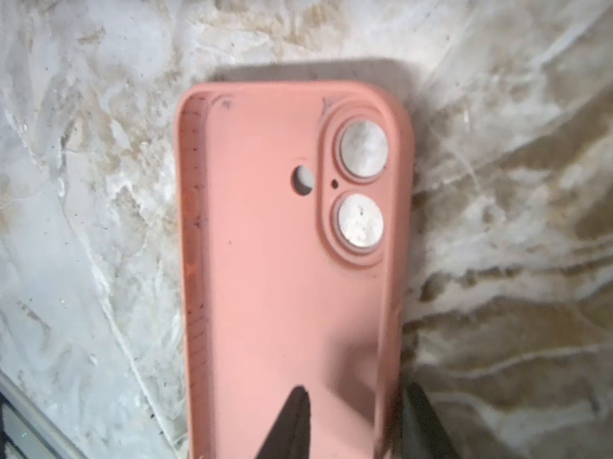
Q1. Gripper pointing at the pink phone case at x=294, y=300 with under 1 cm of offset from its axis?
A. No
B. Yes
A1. A.

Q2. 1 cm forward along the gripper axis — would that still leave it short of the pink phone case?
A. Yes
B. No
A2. A.

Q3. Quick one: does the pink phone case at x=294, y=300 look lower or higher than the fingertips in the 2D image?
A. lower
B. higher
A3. B.

